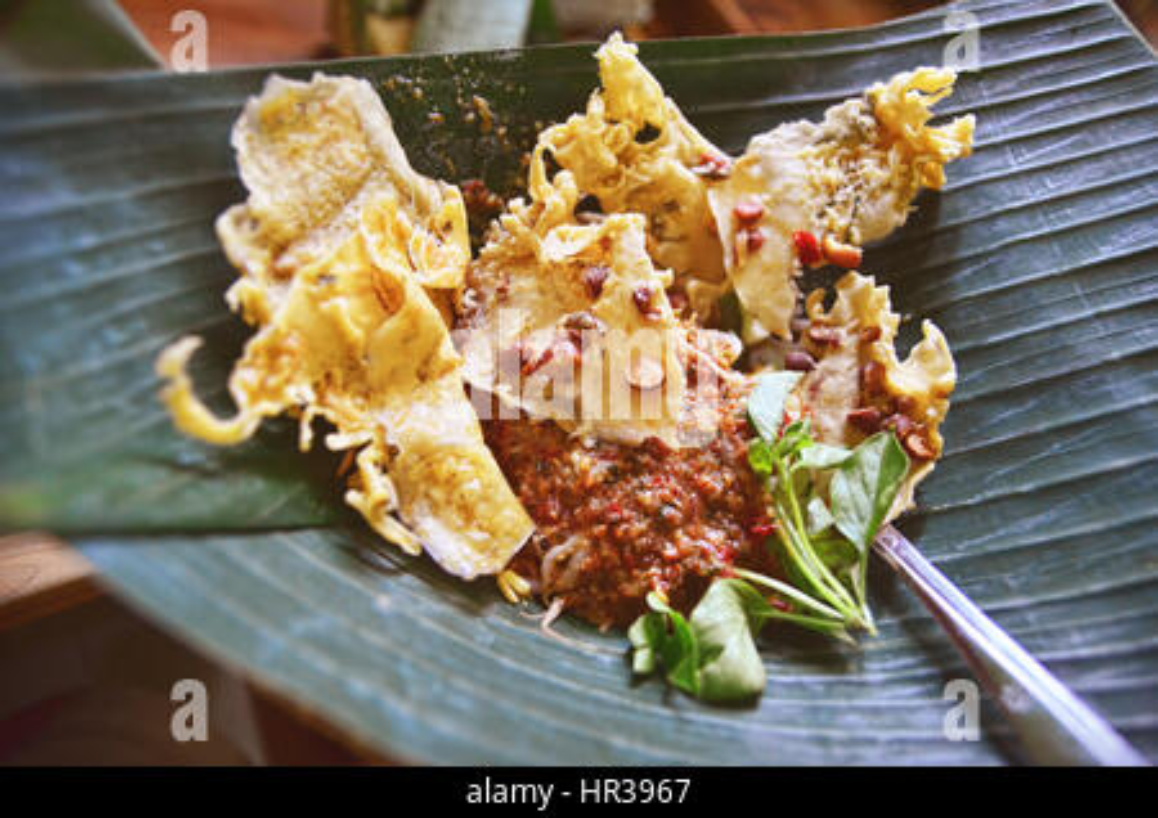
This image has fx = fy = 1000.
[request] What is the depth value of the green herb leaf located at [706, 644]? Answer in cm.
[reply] I'd estimate 30.5 cm.
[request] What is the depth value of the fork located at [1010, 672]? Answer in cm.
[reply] I'd estimate 30.8 cm.
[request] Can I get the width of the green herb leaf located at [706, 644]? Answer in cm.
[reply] My estimate is 3.5 cm.
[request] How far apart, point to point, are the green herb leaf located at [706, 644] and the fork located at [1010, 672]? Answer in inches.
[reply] Somewhere around 3.7 in.
